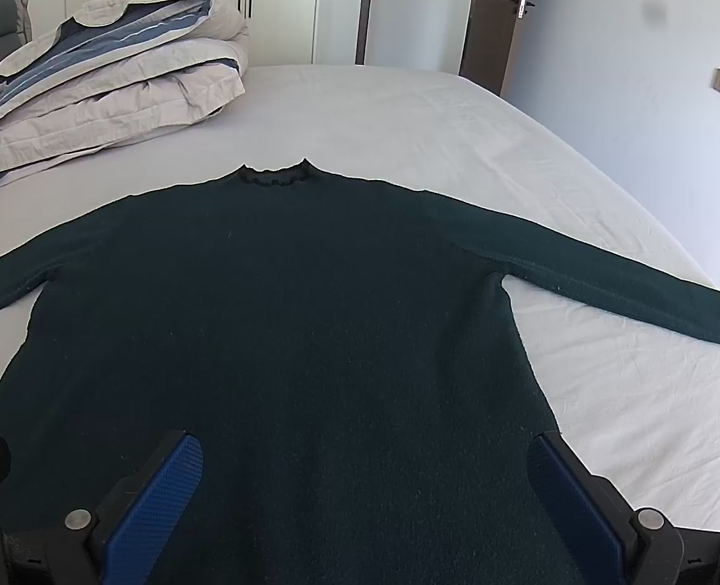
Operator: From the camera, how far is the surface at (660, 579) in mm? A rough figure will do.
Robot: 41
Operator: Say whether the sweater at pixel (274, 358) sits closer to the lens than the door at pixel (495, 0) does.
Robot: yes
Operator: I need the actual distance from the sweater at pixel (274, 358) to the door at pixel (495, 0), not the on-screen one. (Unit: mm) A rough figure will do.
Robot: 2771
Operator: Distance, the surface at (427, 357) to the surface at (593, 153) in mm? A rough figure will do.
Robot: 1909
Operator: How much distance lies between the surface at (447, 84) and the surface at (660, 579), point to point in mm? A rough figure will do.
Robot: 1499
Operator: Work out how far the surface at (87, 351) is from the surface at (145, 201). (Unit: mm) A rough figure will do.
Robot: 278
